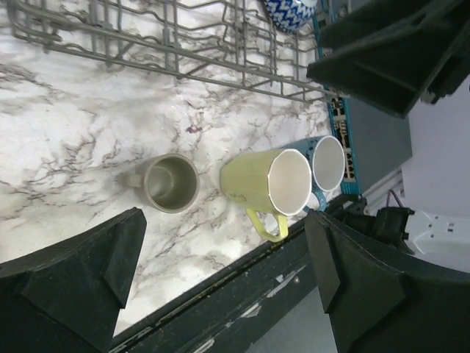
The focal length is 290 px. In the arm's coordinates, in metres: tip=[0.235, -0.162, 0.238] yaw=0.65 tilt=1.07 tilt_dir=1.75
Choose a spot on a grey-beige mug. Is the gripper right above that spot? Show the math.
Grey-beige mug: at (165, 180)
Going straight down, the gripper lands at: (104, 199)
Error right in the picture: about 0.070 m
Error up in the picture: about 0.023 m
Picture right, in the arm's axes = (cos(yaw), sin(yaw)) = (cos(0.65), sin(0.65)) = (0.796, 0.605)
Picture up, in the arm's axes = (-sin(yaw), cos(yaw)) = (-0.605, 0.796)
Move = error right * picture right + error up * picture up = 0.070 * (0.796, 0.605) + 0.023 * (-0.605, 0.796) = (0.042, 0.061) m
New position = tip + move = (0.235, -0.162) + (0.042, 0.061) = (0.277, -0.101) m
Length of the move = sqrt(0.042^2 + 0.061^2) = 0.074 m
Lined up (within 0.02 m)? 0.074 >= 0.02, so no
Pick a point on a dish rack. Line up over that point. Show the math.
Dish rack: at (219, 42)
Going straight down, the gripper lands at: (104, 199)
Error right in the picture: about 0.151 m
Error up in the picture: about 0.224 m
Picture right, in the arm's axes = (cos(yaw), sin(yaw)) = (cos(0.65), sin(0.65)) = (0.796, 0.605)
Picture up, in the arm's axes = (-sin(yaw), cos(yaw)) = (-0.605, 0.796)
Move = error right * picture right + error up * picture up = 0.151 * (0.796, 0.605) + 0.224 * (-0.605, 0.796) = (-0.015, 0.270) m
New position = tip + move = (0.235, -0.162) + (-0.015, 0.270) = (0.220, 0.108) m
Length of the move = sqrt((-0.015)^2 + 0.270^2) = 0.270 m
Already lined up (within 0.02 m)? 0.270 >= 0.02, so no
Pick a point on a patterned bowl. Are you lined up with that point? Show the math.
Patterned bowl: at (289, 15)
Going straight down, the gripper lands at: (104, 199)
Error right in the picture: about 0.263 m
Error up in the picture: about 0.290 m
Picture right, in the arm's axes = (cos(yaw), sin(yaw)) = (cos(0.65), sin(0.65)) = (0.796, 0.605)
Picture up, in the arm's axes = (-sin(yaw), cos(yaw)) = (-0.605, 0.796)
Move = error right * picture right + error up * picture up = 0.263 * (0.796, 0.605) + 0.290 * (-0.605, 0.796) = (0.034, 0.390) m
New position = tip + move = (0.235, -0.162) + (0.034, 0.390) = (0.269, 0.228) m
Length of the move = sqrt(0.034^2 + 0.390^2) = 0.391 m
Lined up (within 0.02 m)? 0.391 >= 0.02, so no
